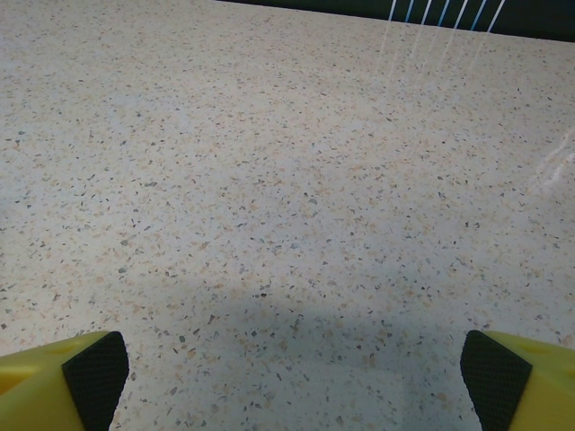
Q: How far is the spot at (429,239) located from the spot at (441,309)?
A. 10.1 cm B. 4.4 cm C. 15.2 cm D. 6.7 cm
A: B
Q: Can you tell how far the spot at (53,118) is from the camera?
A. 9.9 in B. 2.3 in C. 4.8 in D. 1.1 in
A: A
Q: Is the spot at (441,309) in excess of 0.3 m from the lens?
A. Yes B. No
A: B
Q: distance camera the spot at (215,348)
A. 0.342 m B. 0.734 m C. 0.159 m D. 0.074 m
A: C
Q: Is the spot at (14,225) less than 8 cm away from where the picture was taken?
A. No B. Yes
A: A
